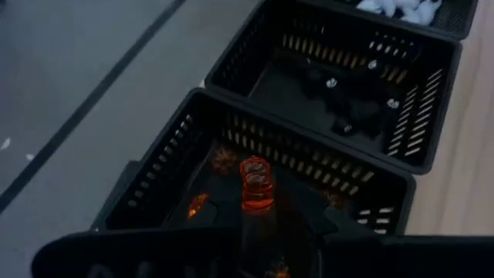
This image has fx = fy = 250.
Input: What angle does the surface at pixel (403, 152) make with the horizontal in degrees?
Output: 79°
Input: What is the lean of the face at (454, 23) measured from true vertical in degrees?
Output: 47°
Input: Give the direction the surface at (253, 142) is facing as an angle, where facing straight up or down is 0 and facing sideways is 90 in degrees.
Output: 78°
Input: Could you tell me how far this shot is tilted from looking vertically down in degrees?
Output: 24°
